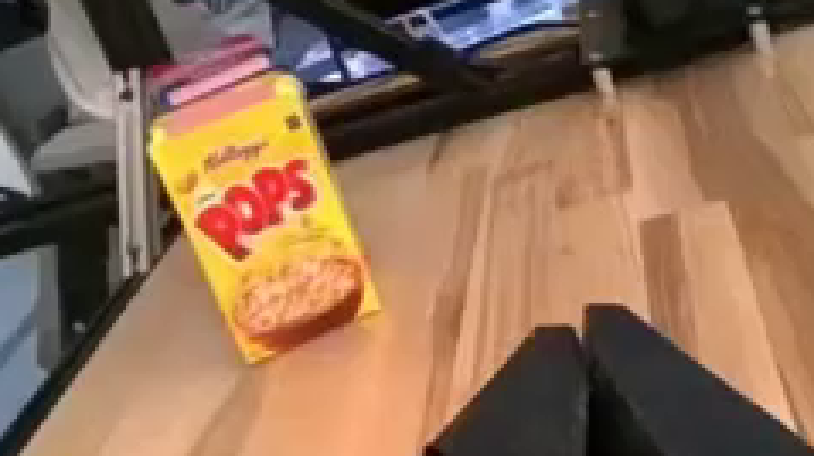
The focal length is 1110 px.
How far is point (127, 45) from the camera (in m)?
0.773
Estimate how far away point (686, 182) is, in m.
0.575
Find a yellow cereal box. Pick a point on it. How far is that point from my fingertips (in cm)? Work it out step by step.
Where the fingertips would meet: at (582, 350), depth ≈ 10.9 cm
Yellow cereal box: at (236, 154), depth ≈ 51.7 cm
Ahead = object depth − fingertip depth = 51.7 − 10.9 = 40.8 cm
Right of the fingertips ≈ -12.2 cm
Down from the fingertips ≈ -2.2 cm
Distance = √(ahead² + right² + down²) = √(40.8² + (-12.2)² + (-2.2)²) = 42.6 cm
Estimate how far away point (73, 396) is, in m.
0.585
